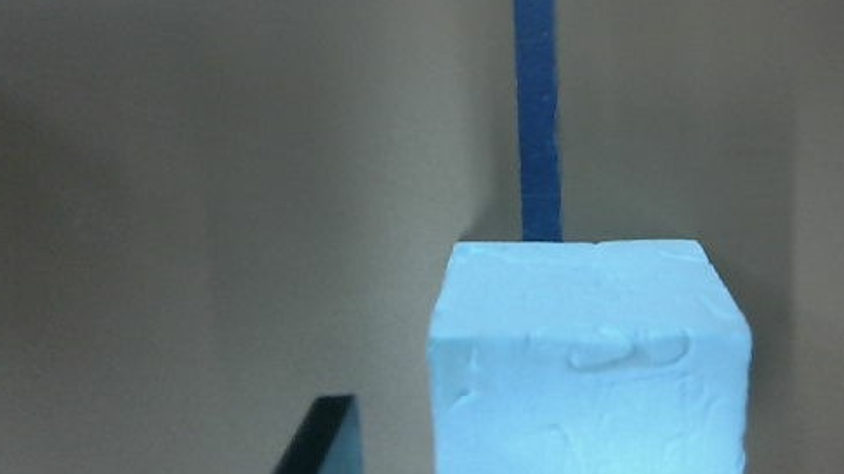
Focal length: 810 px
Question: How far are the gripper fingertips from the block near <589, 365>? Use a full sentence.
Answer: The gap from the gripper tips to the block near <589, 365> is around 0.021 m.

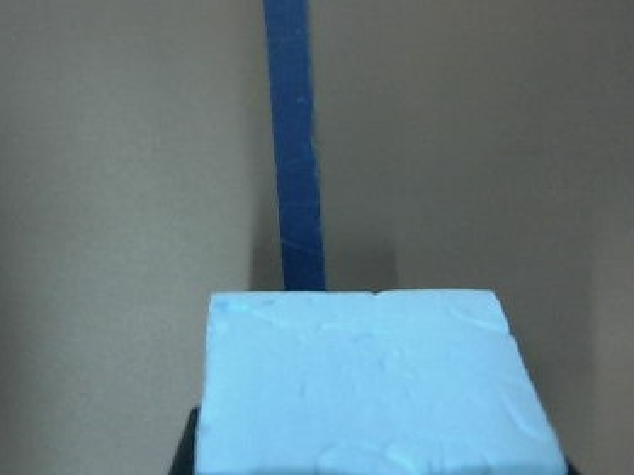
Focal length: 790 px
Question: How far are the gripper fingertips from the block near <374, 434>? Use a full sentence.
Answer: The gap from the gripper tips to the block near <374, 434> is around 0.034 m.

